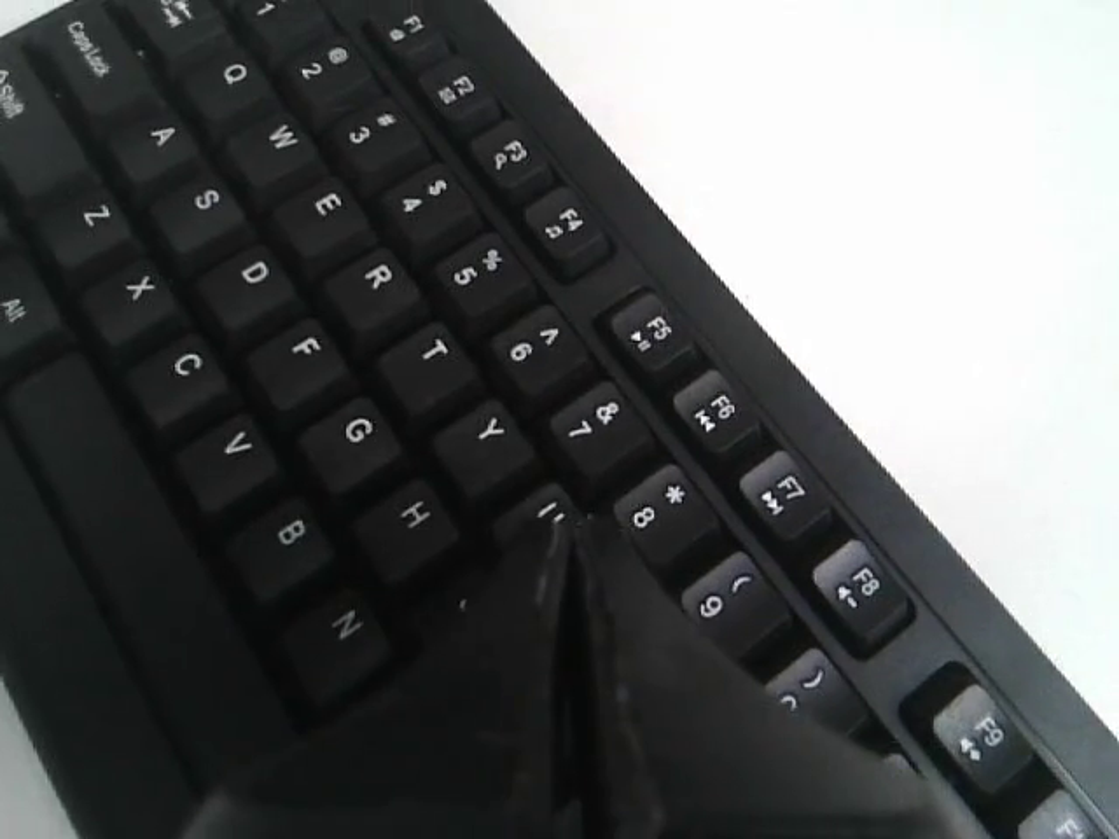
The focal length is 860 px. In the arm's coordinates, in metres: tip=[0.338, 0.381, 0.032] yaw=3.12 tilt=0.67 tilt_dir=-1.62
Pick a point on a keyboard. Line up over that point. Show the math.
Keyboard: pixel (352, 318)
Spot straight below the gripper: (560, 633)
Offset right in the image ≈ -0.039 m
Offset up in the image ≈ 0.055 m
Image right, in the arm's axes = (cos(yaw), sin(yaw)) = (cos(3.12), sin(3.12)) = (-1.000, 0.022)
Image up, in the arm's axes = (-sin(yaw), cos(yaw)) = (-0.022, -1.000)
Move = offset right × image right + offset up × image up = -0.039 × (-1.000, 0.022) + 0.055 × (-0.022, -1.000) = (0.038, -0.056) m
Target = tip + move = (0.338, 0.381) + (0.038, -0.056) = (0.376, 0.325) m
Length of the move = √(0.038² + (-0.056)²) = 0.068 m
Lined up before the move (within 0.02 m)? 0.068 ≥ 0.02, so no
